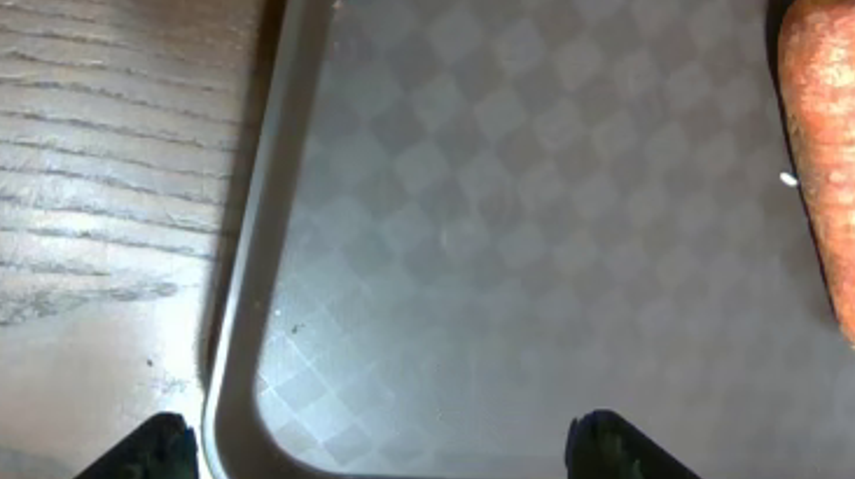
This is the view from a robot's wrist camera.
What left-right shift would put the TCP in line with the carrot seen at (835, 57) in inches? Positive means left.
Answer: -4.5
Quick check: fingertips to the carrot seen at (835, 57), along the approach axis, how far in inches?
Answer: 4.4
